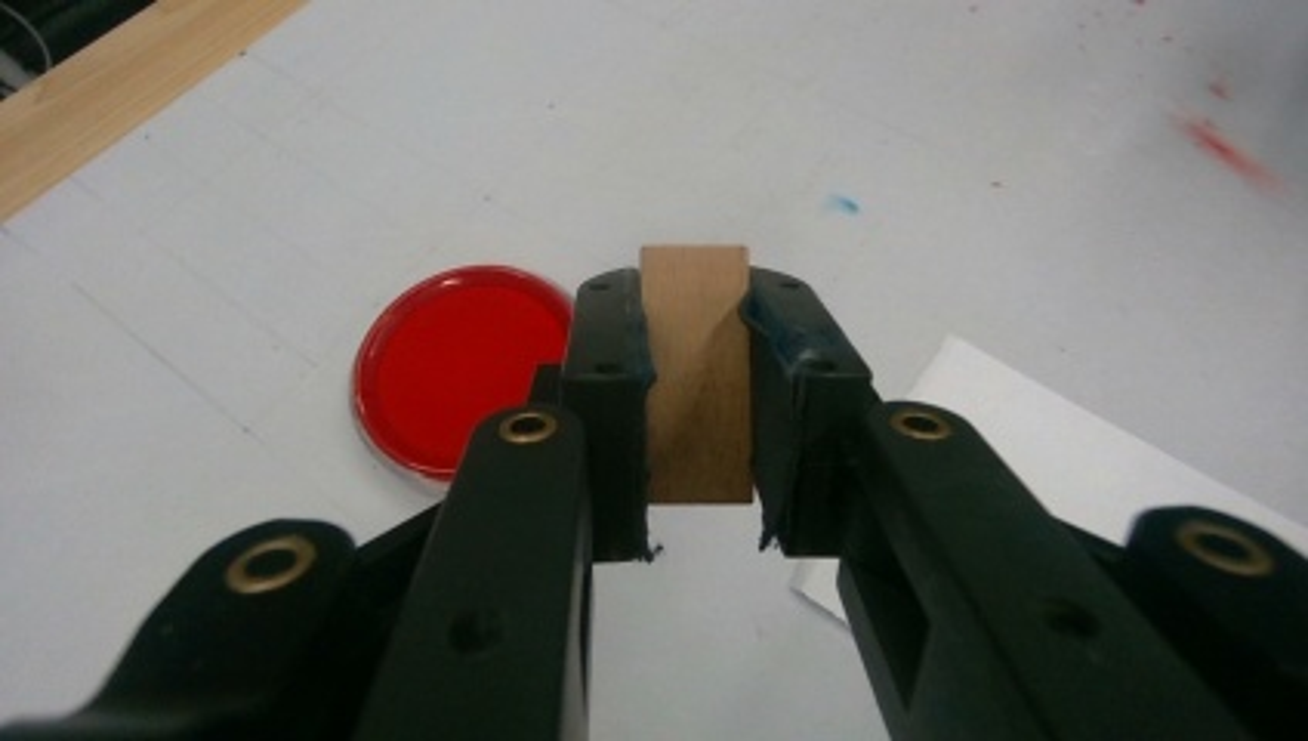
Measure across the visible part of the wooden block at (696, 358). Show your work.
Real size ≈ 3.8 cm
Endpoints: (695, 247), (698, 500)
Apparent size = √((698 − 695)² + (500 − 247)²) = 253 px
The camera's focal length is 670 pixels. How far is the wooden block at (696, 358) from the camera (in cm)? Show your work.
Depth = focal length × real size ÷ apparent size = 670 × 3.8 ÷ 253 = 10.1 cm
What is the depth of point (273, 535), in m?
0.064
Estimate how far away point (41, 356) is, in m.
0.238
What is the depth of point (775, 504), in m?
0.090
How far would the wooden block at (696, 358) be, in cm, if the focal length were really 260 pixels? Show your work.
Depth = focal length × real size ÷ apparent size = 260 × 3.8 ÷ 253 = 3.9 cm
